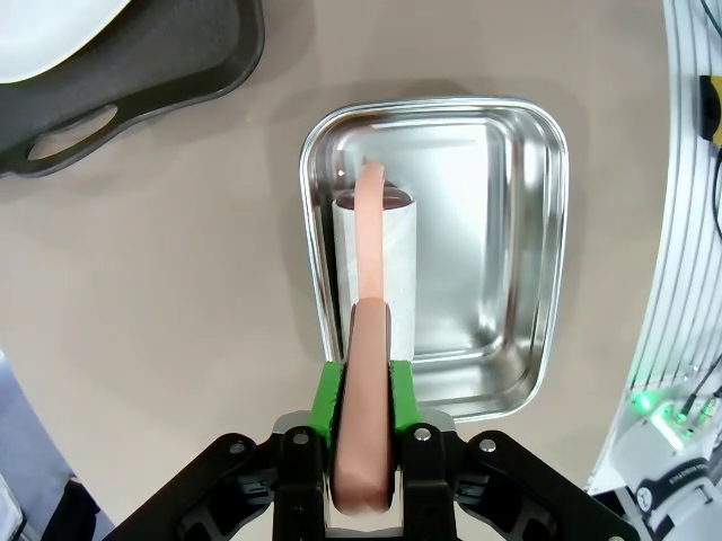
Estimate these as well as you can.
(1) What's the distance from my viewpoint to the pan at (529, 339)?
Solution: 9.3 in
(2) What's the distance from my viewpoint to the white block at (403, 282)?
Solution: 8.2 in
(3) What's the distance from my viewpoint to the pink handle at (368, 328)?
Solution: 6.2 in
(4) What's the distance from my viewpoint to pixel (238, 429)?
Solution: 12.6 in
